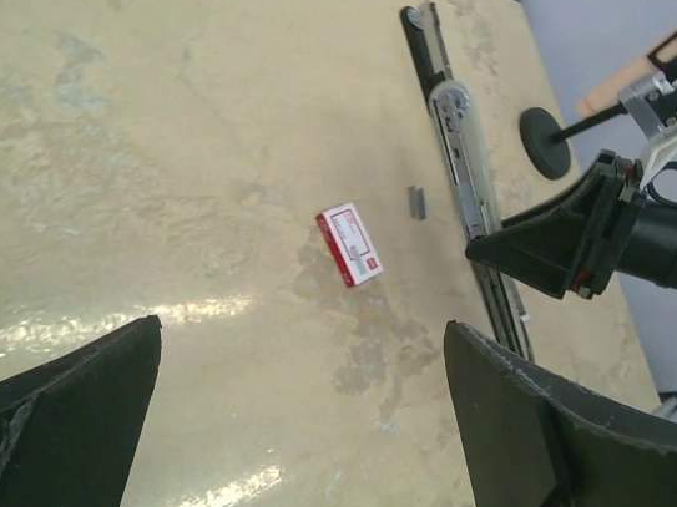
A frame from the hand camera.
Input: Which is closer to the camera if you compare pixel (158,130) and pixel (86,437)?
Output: Pixel (86,437) is nearer.
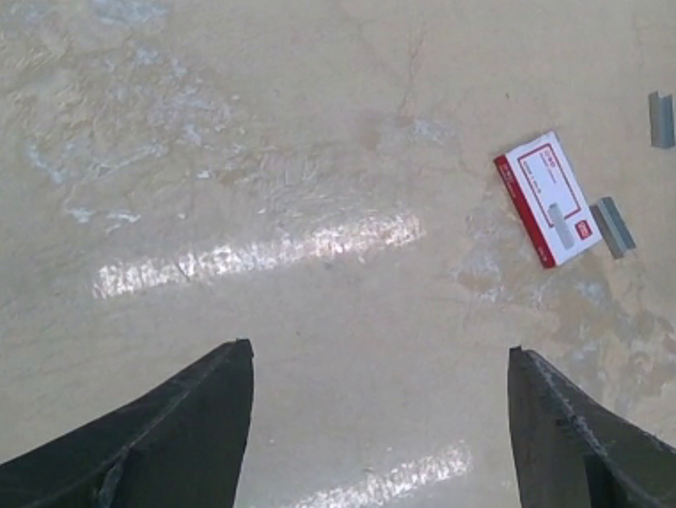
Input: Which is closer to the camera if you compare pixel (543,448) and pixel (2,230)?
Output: Pixel (543,448) is nearer.
